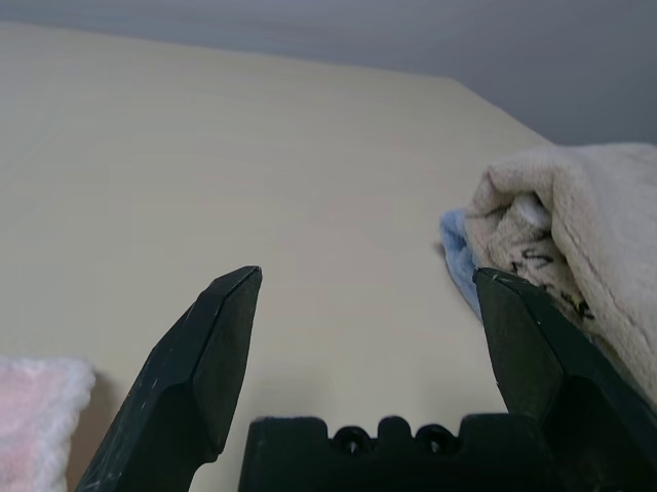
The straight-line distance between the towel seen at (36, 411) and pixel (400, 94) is 75.2 cm.
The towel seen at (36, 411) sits 14.8 cm from the camera.
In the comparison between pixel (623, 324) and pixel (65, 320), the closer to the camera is pixel (623, 324).
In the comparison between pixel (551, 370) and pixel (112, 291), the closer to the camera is pixel (551, 370).
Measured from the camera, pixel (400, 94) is 76.8 cm away.
